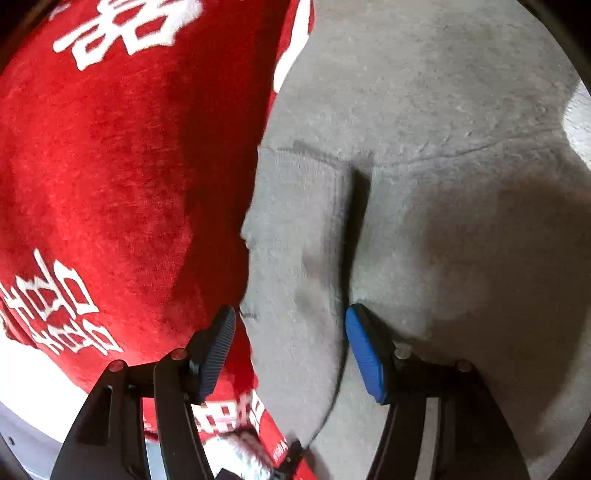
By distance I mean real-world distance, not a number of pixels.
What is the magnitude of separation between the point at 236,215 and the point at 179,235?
0.071 metres

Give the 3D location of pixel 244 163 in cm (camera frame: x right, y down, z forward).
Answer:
(-5.1, -9.9, 23.8)

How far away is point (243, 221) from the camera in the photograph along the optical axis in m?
0.264

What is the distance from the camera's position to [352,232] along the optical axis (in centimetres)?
11.9

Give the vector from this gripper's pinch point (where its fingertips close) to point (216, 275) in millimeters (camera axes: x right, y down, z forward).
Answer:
(-95, -6, 148)

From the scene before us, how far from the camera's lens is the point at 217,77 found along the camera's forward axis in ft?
0.569

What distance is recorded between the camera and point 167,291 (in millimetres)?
247

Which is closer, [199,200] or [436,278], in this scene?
[436,278]

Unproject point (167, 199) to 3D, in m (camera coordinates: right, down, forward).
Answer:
(-0.126, -0.053, 0.206)

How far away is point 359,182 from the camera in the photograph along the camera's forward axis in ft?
0.363

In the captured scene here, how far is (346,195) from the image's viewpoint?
0.363 ft

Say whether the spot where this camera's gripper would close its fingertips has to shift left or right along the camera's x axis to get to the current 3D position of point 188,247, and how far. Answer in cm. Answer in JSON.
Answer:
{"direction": "left", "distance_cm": 11.7}

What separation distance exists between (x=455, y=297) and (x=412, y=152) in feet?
0.205

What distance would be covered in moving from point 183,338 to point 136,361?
10.3 cm

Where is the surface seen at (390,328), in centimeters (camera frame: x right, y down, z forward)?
(4.9, 3.8, 10.0)

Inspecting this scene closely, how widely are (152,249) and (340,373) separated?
0.725ft

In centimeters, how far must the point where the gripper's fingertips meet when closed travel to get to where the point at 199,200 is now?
16.7

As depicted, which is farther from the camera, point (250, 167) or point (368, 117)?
point (250, 167)

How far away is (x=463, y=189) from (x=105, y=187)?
278 mm

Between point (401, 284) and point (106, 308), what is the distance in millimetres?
326

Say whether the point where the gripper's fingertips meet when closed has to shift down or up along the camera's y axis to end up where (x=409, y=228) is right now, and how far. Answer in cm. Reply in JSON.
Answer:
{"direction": "up", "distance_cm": 4.6}

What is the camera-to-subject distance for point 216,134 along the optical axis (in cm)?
20.6

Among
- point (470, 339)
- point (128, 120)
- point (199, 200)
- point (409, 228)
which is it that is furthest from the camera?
point (199, 200)

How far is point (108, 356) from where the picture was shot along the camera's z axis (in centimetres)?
25.1

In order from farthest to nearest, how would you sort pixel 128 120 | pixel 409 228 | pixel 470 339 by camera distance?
1. pixel 128 120
2. pixel 409 228
3. pixel 470 339

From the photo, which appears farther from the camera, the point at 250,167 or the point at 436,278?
the point at 250,167

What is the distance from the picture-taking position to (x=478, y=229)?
60 millimetres
